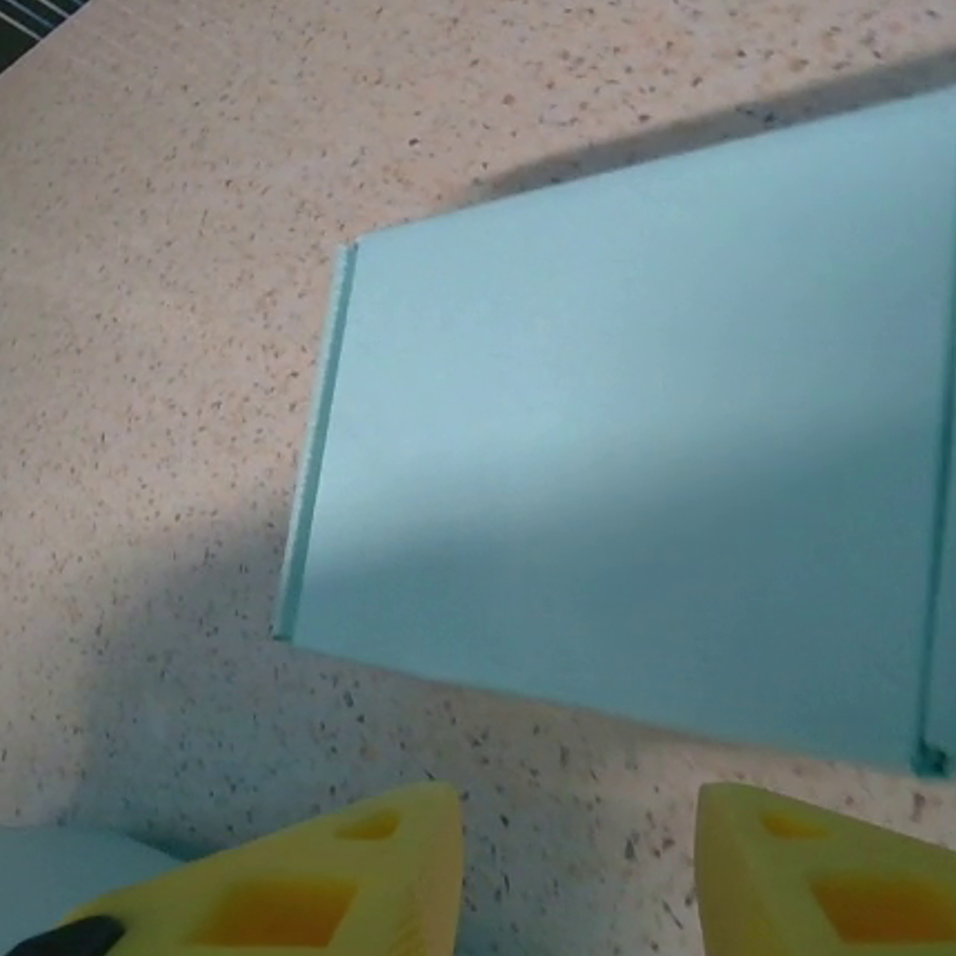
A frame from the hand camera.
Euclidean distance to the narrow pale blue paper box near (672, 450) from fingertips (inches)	2.8
